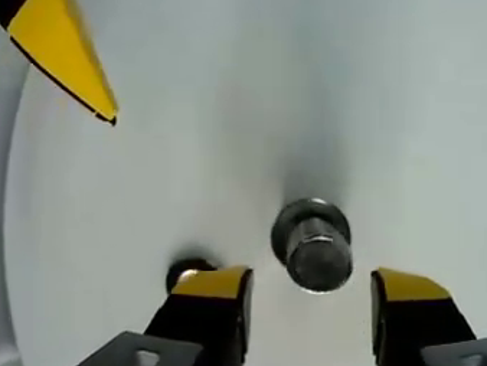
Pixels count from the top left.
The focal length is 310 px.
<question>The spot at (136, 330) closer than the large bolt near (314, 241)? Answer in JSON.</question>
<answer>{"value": false}</answer>
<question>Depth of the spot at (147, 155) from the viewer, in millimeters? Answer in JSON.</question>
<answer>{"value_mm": 160}</answer>
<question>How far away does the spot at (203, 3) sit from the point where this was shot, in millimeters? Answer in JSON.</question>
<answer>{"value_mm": 159}</answer>
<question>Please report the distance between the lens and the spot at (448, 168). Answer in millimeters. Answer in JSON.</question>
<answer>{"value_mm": 130}</answer>
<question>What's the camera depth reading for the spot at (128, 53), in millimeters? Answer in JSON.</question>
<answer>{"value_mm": 166}</answer>
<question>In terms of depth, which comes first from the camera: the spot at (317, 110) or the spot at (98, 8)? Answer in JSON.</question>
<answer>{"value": "spot at (317, 110)"}</answer>
